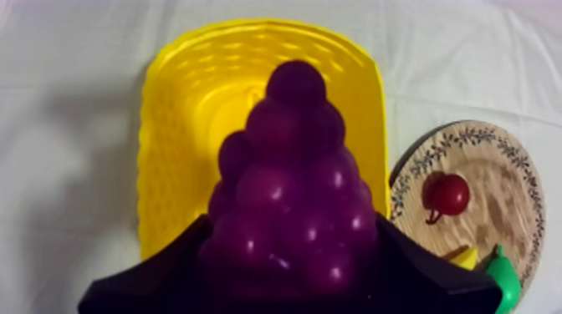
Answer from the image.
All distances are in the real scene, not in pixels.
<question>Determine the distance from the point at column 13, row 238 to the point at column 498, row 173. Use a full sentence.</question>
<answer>A straight line from the point at column 13, row 238 to the point at column 498, row 173 would be 65.4 centimeters long.</answer>
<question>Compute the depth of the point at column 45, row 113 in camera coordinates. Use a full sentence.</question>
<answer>The point at column 45, row 113 has a depth from the camera of 31.1 centimeters.</answer>
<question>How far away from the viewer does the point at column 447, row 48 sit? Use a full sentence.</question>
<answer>From where the picture was taken, the point at column 447, row 48 is about 39.0 centimeters away.</answer>
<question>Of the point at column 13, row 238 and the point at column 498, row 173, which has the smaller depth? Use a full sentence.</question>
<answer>Of the two, the point at column 13, row 238 and the point at column 498, row 173, the one nearest the camera is the point at column 13, row 238.</answer>
